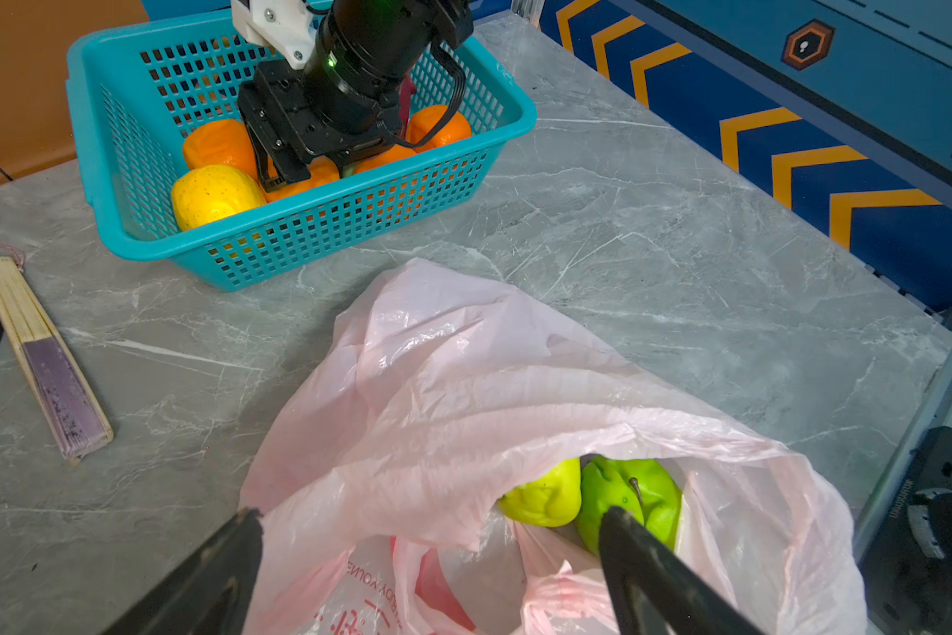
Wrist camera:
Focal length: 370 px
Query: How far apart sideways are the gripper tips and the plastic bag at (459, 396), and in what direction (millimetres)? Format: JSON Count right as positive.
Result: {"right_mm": 15}
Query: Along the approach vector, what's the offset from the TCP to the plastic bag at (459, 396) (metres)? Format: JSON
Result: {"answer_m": 0.078}
